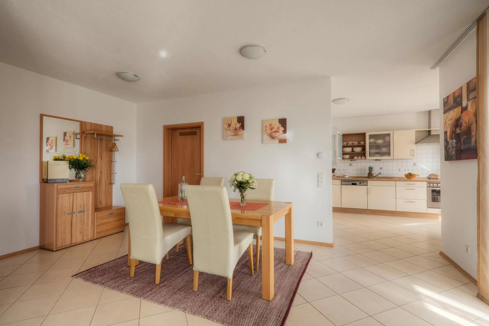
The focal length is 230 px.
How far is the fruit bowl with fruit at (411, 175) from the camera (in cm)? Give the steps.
Edge pixels: (404, 175), (419, 175)
True size: about 37.1 cm
Size in the image = 419 - 404 = 15 px
Distance = focal length * true size / size in the image = 230 * 37.1 / 15 = 568.9 cm
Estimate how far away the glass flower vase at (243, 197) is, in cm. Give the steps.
Edge pixels: (242, 189), (243, 206)
True size: about 18.5 cm
Size in the image = sqrt((243 - 242)^2 + (206 - 189)^2) = 17 px
Distance = focal length * true size / size in the image = 230 * 18.5 / 17 = 250.3 cm
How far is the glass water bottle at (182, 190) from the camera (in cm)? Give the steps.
Edge pixels: (182, 176), (182, 201)
True size: about 30.6 cm
Size in the image = 201 - 176 = 25 px
Distance = focal length * true size / size in the image = 230 * 30.6 / 25 = 281.5 cm
